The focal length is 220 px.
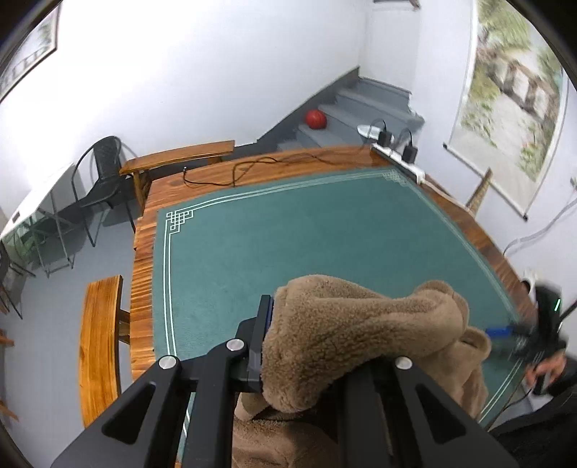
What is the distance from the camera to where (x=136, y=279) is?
38.1 centimetres

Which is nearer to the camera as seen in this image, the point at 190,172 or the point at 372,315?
the point at 372,315

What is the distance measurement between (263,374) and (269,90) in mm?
2032

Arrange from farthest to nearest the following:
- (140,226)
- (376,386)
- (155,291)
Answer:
(140,226), (155,291), (376,386)

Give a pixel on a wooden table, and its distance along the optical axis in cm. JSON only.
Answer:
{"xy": [142, 259], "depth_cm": 41.5}

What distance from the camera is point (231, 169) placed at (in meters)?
0.649

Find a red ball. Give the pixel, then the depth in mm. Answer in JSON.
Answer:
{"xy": [316, 118], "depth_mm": 1776}

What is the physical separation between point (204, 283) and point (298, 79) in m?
1.959

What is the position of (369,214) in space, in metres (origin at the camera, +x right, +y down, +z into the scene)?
(0.207, -0.072, 0.506)

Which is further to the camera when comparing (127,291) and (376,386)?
(127,291)

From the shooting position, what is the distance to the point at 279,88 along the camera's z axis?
61.88 inches

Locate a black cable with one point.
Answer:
[233,175]

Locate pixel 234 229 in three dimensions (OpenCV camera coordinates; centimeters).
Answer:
(-10.8, -3.1, 47.0)

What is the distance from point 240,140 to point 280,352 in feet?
6.684

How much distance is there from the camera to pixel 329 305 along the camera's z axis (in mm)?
74

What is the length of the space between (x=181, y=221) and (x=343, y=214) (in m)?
0.386

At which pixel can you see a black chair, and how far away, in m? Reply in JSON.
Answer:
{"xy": [105, 169], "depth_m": 1.316}

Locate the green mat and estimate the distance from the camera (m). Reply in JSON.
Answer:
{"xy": [288, 234], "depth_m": 0.462}

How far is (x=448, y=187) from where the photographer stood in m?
1.242

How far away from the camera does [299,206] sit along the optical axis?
52.2 cm

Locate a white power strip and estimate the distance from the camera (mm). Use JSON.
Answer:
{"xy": [397, 160], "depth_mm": 669}

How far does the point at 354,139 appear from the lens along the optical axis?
1.538m

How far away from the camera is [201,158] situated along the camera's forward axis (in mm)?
1410
